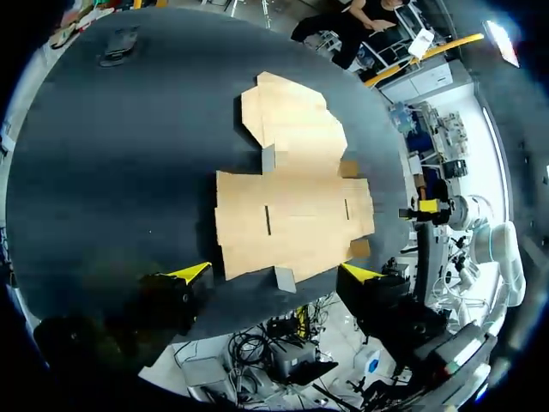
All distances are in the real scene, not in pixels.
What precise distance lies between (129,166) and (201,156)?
101mm

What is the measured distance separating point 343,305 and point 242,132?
1.765 m

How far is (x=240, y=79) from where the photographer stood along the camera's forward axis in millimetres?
270

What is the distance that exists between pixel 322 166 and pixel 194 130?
0.237 metres

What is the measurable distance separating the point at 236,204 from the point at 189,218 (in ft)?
0.215

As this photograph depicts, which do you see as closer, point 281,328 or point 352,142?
point 352,142

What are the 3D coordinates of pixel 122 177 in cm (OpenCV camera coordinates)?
(-18.9, -3.0, 16.2)

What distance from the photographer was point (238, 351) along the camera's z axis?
2.473 ft

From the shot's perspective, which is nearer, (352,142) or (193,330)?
(193,330)

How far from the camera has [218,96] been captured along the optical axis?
9.62 inches

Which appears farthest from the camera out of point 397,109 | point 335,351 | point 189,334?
point 397,109

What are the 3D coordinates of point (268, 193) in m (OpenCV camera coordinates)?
(-0.012, -0.012, 0.268)

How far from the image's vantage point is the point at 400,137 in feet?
9.807

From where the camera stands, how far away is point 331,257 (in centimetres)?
32.1

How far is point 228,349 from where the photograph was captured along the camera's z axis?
0.745 metres

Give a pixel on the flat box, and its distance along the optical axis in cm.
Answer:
[292,215], 28.6 cm

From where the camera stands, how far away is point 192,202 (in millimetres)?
210

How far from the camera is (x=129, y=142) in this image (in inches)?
6.63
